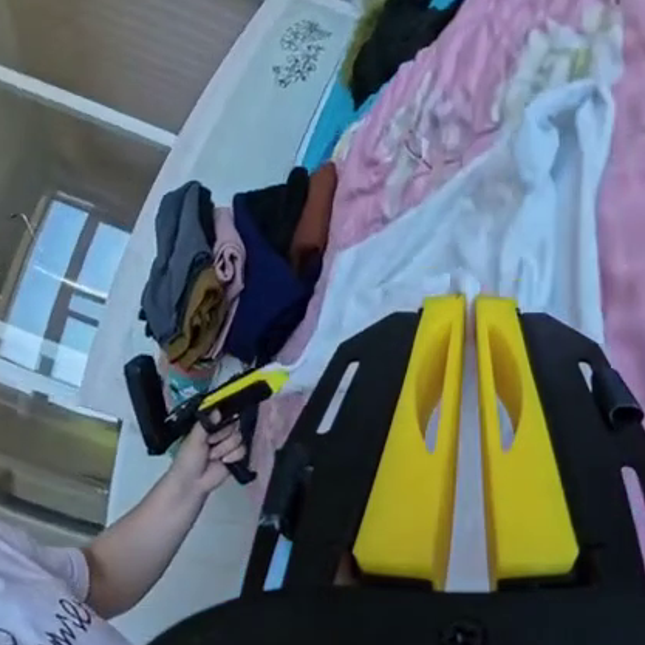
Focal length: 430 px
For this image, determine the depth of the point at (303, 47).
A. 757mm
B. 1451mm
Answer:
B. 1451mm
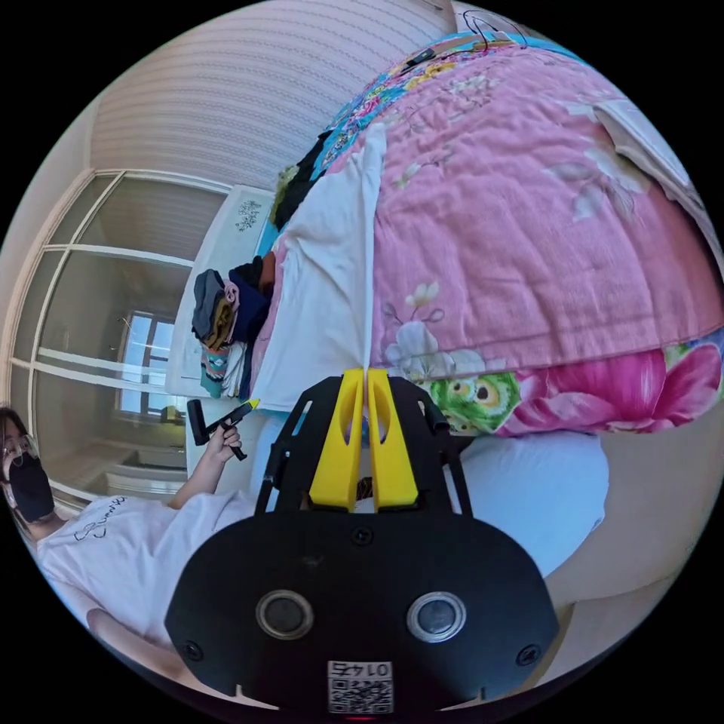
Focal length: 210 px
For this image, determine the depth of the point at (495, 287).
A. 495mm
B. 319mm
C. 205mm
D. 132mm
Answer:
D. 132mm
